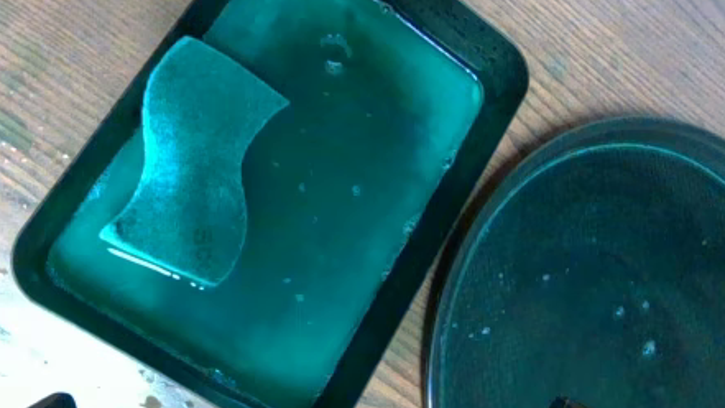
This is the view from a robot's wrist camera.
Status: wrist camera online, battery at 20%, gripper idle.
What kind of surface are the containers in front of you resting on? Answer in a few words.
A wooden surface
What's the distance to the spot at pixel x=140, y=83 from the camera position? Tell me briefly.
Maybe 263 millimeters.
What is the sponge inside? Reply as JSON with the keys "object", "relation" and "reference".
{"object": "sponge", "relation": "in", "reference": "rectangular tray"}
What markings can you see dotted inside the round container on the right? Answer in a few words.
Small pale spots
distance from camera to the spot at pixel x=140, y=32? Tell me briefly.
Roughly 299 millimeters.
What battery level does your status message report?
My battery is at 20%.
